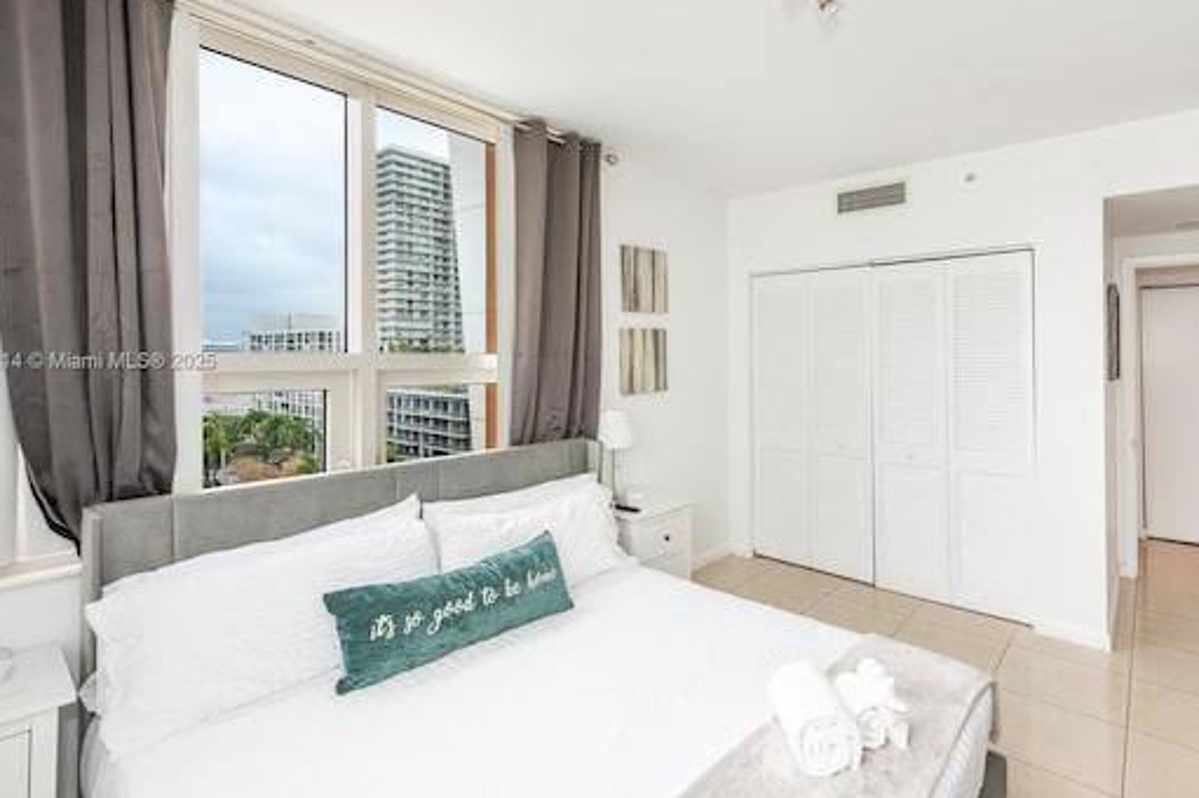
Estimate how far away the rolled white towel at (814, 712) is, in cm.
147.8
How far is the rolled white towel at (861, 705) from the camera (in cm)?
158.2
